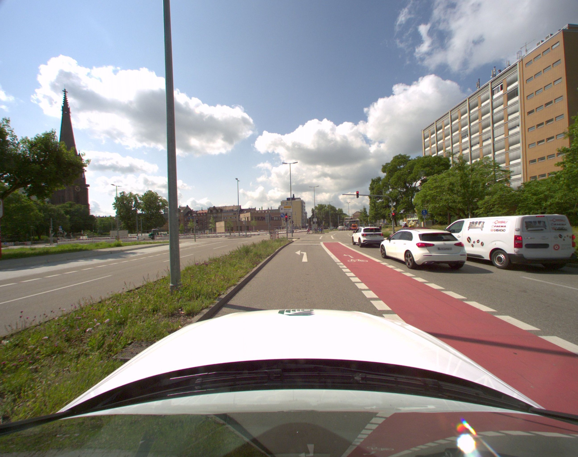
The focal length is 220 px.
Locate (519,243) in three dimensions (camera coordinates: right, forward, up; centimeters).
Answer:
(750, 717, -52)

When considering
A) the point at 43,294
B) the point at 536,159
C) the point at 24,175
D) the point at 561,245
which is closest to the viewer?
the point at 43,294

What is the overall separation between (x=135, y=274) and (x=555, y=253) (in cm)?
1417

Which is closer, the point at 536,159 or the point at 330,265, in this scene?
the point at 330,265

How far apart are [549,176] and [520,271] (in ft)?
40.4

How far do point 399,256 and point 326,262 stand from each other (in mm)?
2993

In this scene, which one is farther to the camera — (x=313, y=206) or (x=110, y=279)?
(x=313, y=206)

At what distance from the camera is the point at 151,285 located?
17.1 ft

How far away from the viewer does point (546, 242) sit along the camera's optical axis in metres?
6.89

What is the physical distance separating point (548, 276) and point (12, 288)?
16453 millimetres

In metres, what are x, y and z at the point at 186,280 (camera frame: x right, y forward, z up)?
(-2.62, 5.33, -1.30)

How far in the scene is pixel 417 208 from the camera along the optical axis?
2603 centimetres

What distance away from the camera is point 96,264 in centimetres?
1226

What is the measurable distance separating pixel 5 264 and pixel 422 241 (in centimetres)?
1990

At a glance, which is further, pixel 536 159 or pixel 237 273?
pixel 536 159

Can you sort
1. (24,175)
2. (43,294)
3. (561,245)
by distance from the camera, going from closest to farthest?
(43,294)
(561,245)
(24,175)

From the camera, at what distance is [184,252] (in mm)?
15561

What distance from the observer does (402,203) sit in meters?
53.8

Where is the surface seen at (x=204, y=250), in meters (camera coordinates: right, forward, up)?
(-6.80, 16.53, -1.72)

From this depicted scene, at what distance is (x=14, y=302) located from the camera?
16.5 ft

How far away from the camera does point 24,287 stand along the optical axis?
6.80 meters

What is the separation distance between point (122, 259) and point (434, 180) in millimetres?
29935

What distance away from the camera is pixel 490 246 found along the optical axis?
26.3 feet
